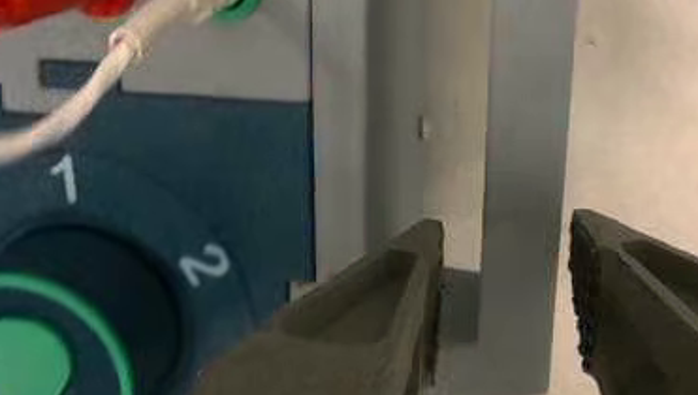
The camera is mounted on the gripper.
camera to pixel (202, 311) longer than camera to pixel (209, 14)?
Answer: Yes
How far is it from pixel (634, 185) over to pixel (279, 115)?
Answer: 0.125 m
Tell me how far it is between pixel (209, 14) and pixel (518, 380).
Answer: 0.095 m
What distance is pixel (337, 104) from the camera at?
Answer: 0.152 m
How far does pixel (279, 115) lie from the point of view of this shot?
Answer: 0.156 m
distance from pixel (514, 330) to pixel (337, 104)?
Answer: 0.057 m
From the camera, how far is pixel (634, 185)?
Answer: 0.232 m
